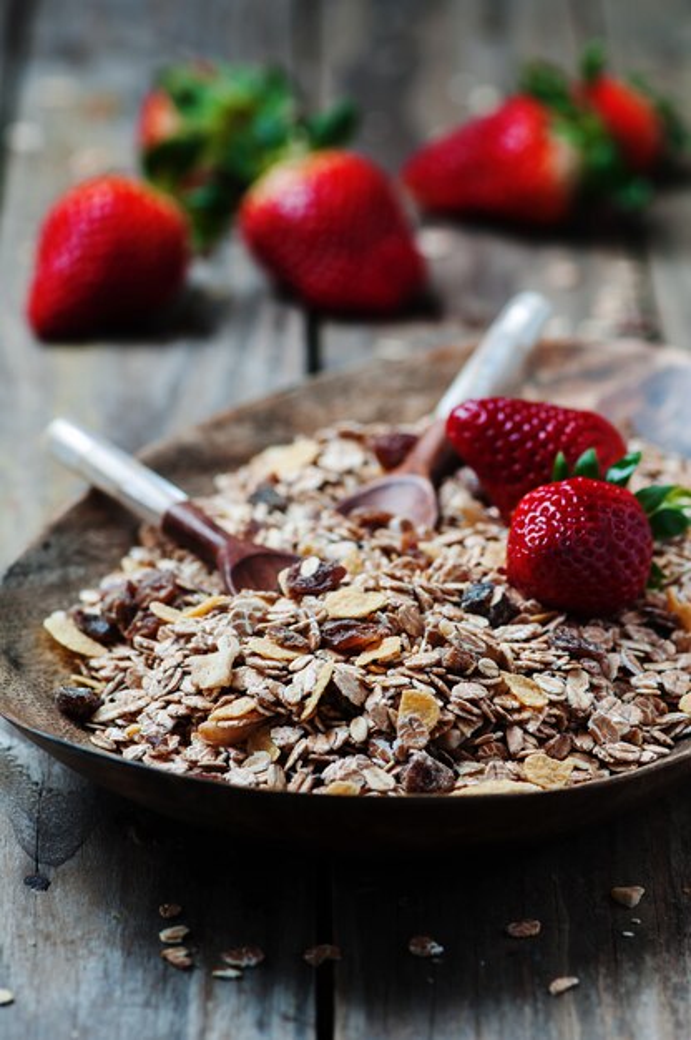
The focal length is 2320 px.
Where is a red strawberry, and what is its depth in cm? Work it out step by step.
Position in the image: (333, 233)
Opposite edges: (259, 180), (416, 291)
Apparent span = √((416 - 259)² + (291 - 180)²) = 192 px
Real span ≈ 5.5 cm
Distance = focal length · real span / apparent span = 2320 · 5.5 / 192 = 66.5 cm
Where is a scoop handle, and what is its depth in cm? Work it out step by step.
Position in the image: (113, 470)
Opposite edges: (47, 429), (170, 507)
Apparent span = √((170 - 47)² + (507 - 429)²) = 146 px
Real span ≈ 3.3 cm
Distance = focal length · real span / apparent span = 2320 · 3.3 / 146 = 52.4 cm
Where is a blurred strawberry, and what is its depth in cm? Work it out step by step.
Position in the image: (226, 135)
Opposite edges: (142, 163), (346, 102)
Apparent span = √((346 - 142)² + (163 - 102)²) = 213 px
Real span ≈ 6.4 cm
Distance = focal length · real span / apparent span = 2320 · 6.4 / 213 = 69.7 cm
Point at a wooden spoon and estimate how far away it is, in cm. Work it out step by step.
Position in the image: (166, 509)
Opposite edges: (47, 429), (276, 585)
Apparent span = √((276 - 47)² + (585 - 429)²) = 277 px
Real span ≈ 6.1 cm
Distance = focal length · real span / apparent span = 2320 · 6.1 / 277 = 51.1 cm
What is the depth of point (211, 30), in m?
0.843
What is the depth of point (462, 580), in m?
0.483
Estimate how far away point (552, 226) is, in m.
0.728
